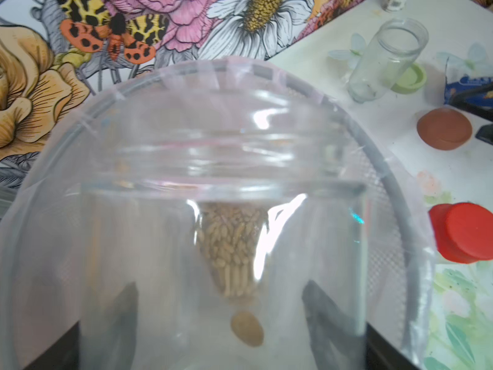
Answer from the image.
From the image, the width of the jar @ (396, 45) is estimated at 8.1cm.
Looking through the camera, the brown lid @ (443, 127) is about 41.6cm away.
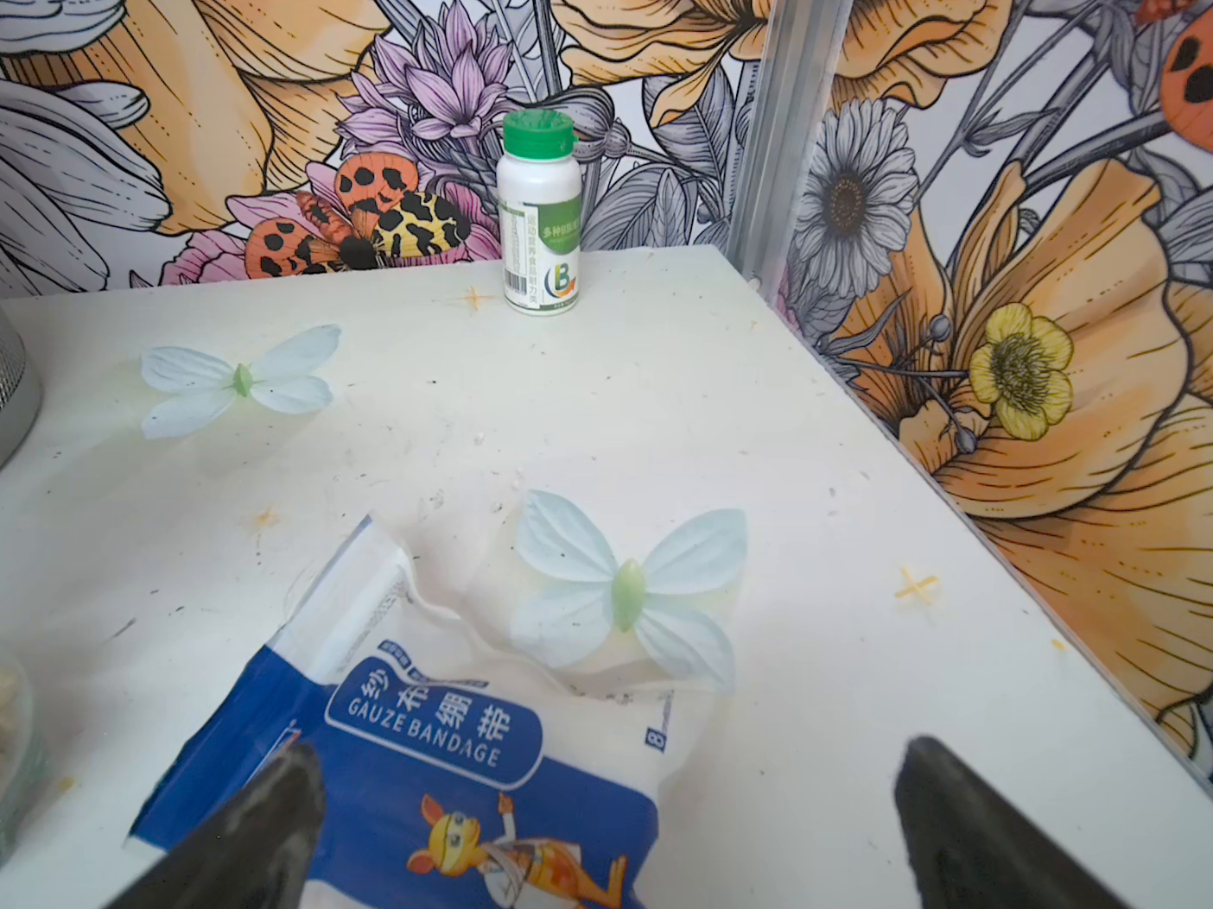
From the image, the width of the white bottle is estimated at 4.8cm.
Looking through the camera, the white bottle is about 33.0cm away.
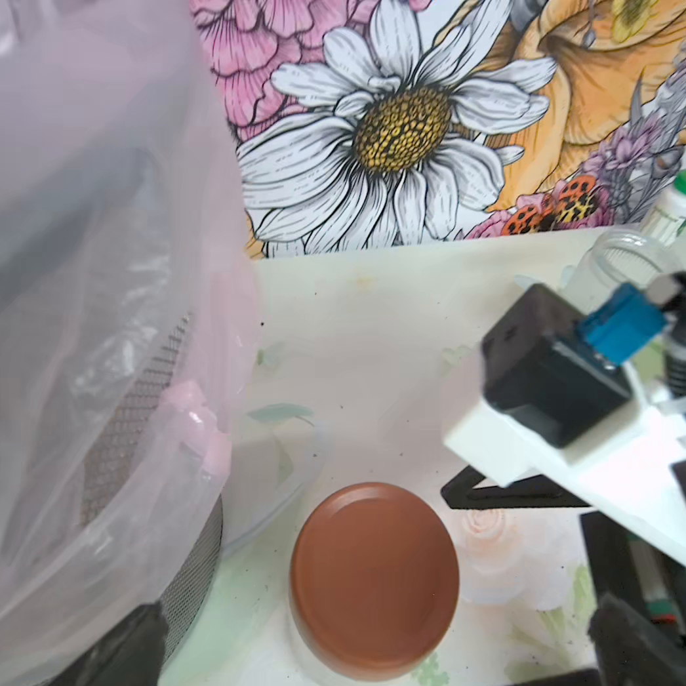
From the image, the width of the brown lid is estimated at 7.9cm.
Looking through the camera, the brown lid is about 20.5cm away.
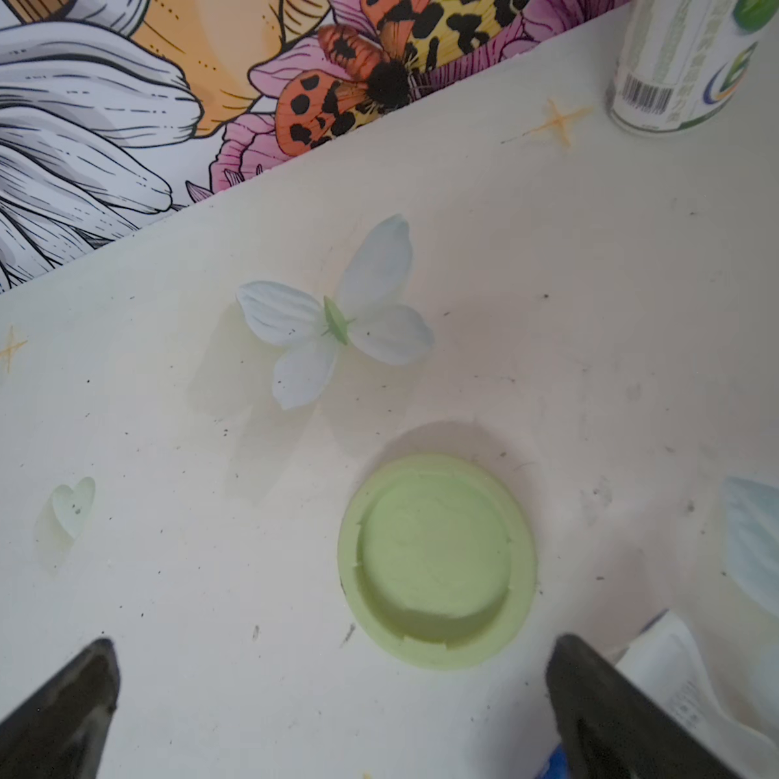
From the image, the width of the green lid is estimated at 8.1cm.
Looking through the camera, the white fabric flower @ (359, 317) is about 23.0cm away.
